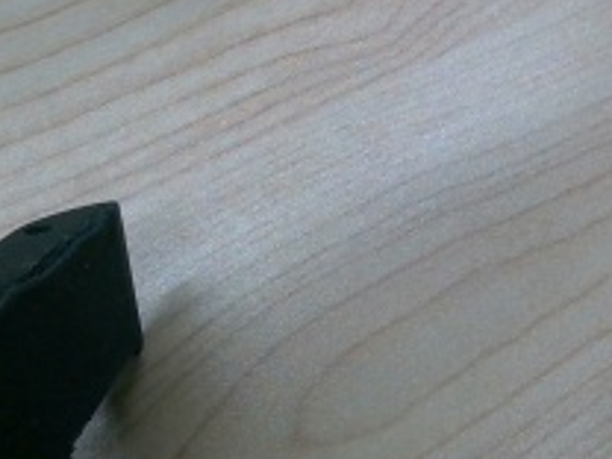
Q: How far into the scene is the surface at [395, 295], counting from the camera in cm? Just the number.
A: 9.7
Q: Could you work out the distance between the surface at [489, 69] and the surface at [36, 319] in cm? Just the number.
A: 8.2
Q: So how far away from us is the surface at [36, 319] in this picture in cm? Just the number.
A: 6.8
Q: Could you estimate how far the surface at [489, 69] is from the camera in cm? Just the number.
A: 11.1
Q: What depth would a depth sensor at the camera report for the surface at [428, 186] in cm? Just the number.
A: 10.3
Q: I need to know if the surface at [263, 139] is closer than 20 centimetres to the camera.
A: Yes
